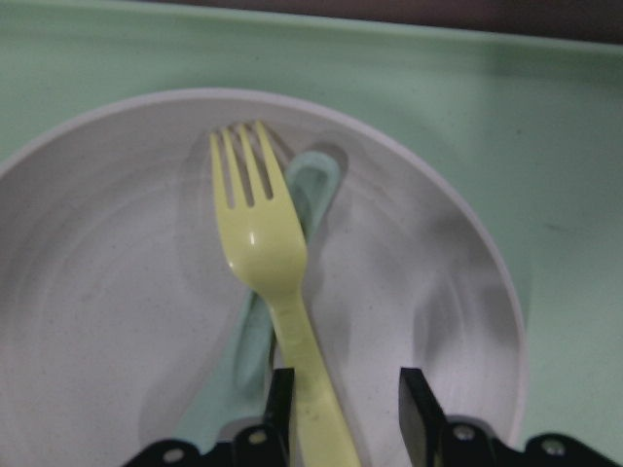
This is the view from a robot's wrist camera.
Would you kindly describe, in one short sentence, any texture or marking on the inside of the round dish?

It has faint concentric rings on its surface.

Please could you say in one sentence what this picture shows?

A yellow fork lies across a pale blue-green utensil in a round, light-coloured dish on a light green surface, with black gripper fingers at the bottom edge.

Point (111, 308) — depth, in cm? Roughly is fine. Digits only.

16

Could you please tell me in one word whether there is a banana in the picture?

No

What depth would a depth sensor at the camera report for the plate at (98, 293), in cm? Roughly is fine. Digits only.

16

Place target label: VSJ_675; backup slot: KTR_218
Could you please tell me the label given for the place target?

VSJ_675

